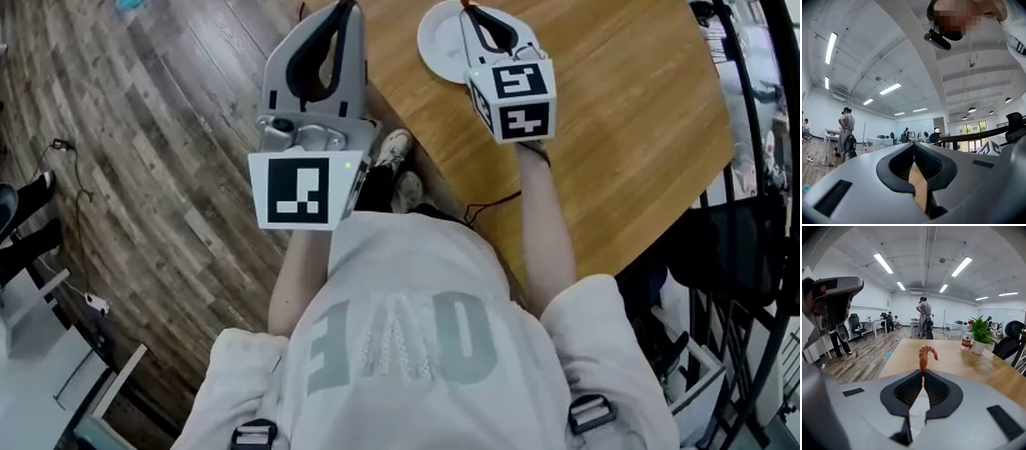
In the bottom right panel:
How far does the potted plant at pixel (980, 334) lie from the point of view of this shot? Give it in centimetres. Around 33 cm
Guess how far point (882, 360) is from the lens. Give it in centimetres. Around 153 cm
Along the viewing direction, how far away is the bottle at pixel (967, 341)? Give it in centimetres. Around 41 cm
For this image, determine the depth of point (894, 279). Give it in centimetres. Around 343 cm
Point (898, 320) — depth? Give it in centimetres. Around 550 cm
Calculate the distance from point (894, 279) to point (893, 315). Give it in centimetres. Around 311 cm
